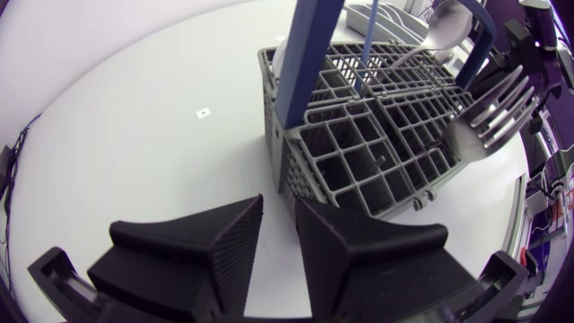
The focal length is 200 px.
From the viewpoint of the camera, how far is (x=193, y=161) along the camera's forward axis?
0.228m

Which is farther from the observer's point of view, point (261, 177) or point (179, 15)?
point (179, 15)

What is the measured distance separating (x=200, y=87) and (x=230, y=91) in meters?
0.051

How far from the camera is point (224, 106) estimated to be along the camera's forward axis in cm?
27.4

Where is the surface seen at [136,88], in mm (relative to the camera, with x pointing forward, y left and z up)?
(294, 258, 106)

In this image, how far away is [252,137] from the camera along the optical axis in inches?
9.82

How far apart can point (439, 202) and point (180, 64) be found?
0.481m

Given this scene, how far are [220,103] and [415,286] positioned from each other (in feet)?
0.941

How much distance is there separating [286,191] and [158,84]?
0.284 m

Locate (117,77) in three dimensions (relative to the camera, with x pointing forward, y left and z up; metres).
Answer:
(0.314, 0.344, 0.147)

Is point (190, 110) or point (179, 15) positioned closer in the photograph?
point (190, 110)

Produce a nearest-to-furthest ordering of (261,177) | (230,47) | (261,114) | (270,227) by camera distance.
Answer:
1. (270,227)
2. (261,177)
3. (261,114)
4. (230,47)

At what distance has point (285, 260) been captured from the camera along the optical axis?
0.581 feet

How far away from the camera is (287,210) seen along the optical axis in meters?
0.205

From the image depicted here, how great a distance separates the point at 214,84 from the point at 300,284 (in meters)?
0.293

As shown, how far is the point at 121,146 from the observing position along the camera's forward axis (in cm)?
23.3

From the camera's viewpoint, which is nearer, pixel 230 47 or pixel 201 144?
pixel 201 144

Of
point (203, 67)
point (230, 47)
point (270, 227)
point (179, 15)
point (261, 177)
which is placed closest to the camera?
point (270, 227)

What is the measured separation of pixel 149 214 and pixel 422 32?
0.793 meters

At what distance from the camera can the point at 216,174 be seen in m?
0.222

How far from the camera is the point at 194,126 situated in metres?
0.255

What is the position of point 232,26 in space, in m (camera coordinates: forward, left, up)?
(0.405, 0.106, 0.278)

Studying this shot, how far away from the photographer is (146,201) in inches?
7.77
